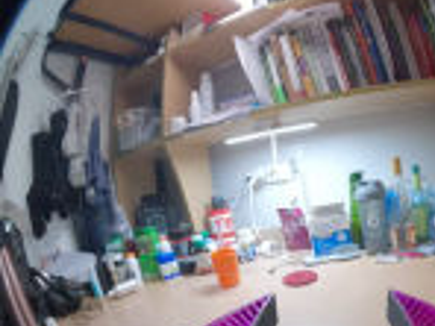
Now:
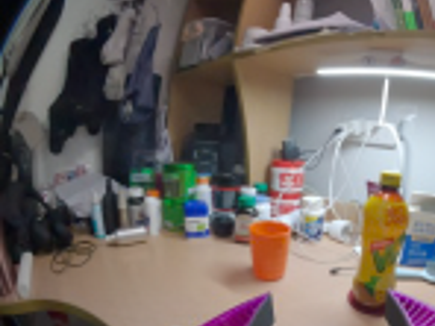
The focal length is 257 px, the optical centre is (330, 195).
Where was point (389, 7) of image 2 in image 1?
[265, 83]
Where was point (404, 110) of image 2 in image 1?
[293, 150]
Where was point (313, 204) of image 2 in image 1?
[244, 234]
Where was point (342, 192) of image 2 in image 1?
[262, 221]
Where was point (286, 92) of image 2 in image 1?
[205, 157]
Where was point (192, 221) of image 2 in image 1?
[166, 267]
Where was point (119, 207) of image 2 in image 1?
[109, 269]
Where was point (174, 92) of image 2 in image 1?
[118, 173]
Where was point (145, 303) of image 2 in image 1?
[160, 319]
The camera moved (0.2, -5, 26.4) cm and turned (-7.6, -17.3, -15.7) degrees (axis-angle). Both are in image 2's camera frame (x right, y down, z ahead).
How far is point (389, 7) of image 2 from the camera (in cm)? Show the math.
Match in image 1: (265, 83)
Lens distortion: too large to triangulate
Estimated depth ~ 41.2 cm
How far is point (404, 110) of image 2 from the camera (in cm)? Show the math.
Match in image 1: (293, 150)
Lens distortion: too large to triangulate
Estimated depth ~ 76.3 cm
